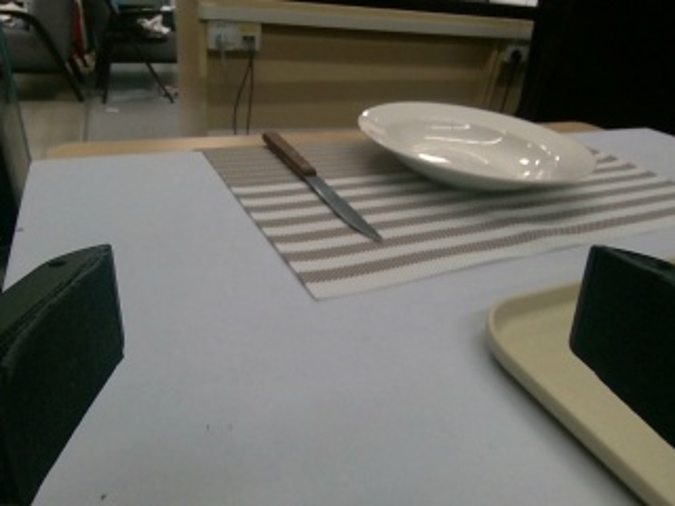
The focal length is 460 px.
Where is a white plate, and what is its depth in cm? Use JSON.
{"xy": [475, 148], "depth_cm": 48.0}
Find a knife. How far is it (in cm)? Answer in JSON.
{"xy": [302, 167], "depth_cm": 39.4}
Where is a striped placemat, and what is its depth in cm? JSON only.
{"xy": [450, 228], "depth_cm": 34.0}
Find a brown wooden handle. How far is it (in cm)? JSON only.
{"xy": [277, 144], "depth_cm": 43.7}
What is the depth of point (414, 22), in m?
1.573
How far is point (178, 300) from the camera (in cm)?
24.4
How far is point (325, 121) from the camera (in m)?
1.768
